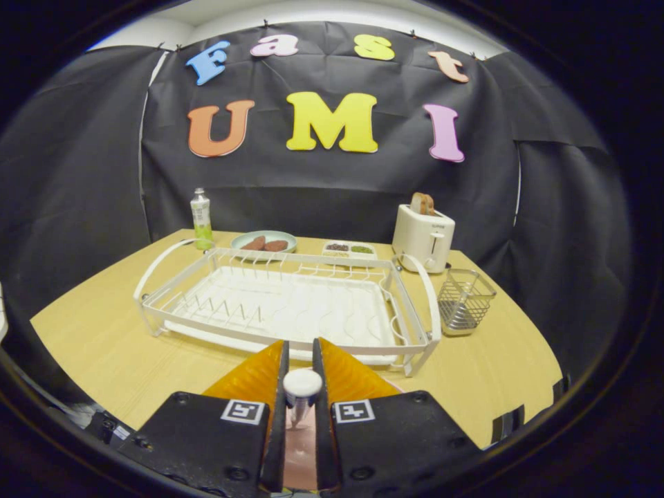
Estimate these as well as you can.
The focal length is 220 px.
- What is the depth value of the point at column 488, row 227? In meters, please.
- 0.839 meters.
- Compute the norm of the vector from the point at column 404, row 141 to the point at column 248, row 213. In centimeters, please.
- 70.2 centimeters.
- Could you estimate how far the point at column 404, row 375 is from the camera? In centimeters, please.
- 23.4 centimeters.
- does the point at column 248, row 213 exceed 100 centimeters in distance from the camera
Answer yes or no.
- No.
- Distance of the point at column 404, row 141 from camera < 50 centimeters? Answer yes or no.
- No.
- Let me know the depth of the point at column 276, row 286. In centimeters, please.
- 43.4 centimeters.
